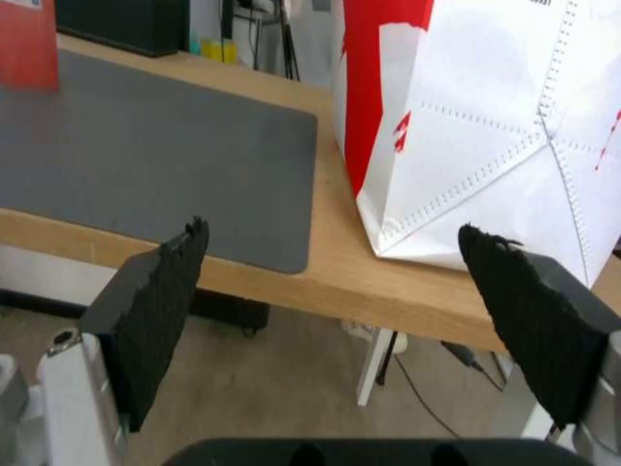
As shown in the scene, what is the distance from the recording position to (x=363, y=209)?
273 mm

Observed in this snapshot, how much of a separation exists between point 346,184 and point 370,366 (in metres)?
0.853

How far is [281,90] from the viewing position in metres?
0.670

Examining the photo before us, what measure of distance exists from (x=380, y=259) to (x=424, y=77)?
4.41 inches

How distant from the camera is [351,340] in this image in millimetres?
1363

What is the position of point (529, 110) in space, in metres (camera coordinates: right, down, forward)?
(0.158, -0.066, 0.225)

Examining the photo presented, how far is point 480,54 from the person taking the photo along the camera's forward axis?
216 millimetres

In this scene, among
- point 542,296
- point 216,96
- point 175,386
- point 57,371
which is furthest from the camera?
point 175,386

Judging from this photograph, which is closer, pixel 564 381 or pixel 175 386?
pixel 564 381

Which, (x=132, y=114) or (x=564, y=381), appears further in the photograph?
(x=132, y=114)

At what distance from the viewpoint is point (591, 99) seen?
222mm

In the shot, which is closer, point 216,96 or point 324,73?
point 216,96

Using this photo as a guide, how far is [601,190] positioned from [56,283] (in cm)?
148.6

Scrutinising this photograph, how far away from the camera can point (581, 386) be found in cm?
7.5

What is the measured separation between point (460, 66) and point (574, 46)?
0.249 feet

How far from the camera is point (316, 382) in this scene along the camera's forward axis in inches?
46.03

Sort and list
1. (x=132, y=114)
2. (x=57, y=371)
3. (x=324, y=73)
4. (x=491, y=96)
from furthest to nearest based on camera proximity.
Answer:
(x=324, y=73)
(x=132, y=114)
(x=491, y=96)
(x=57, y=371)

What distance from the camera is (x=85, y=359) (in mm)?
65

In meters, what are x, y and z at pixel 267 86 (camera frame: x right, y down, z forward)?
(-0.093, -0.236, 0.676)

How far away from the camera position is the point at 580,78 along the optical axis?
0.218m

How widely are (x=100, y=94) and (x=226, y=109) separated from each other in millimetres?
167

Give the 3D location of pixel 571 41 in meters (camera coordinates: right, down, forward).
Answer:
(0.178, -0.098, 0.212)

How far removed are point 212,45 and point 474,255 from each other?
1.067 m
